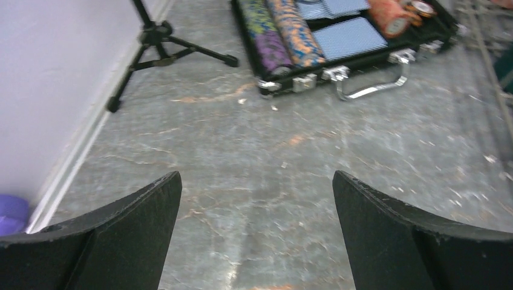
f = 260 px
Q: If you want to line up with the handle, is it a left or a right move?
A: Right.
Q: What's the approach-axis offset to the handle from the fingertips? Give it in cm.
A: ~22.8 cm.
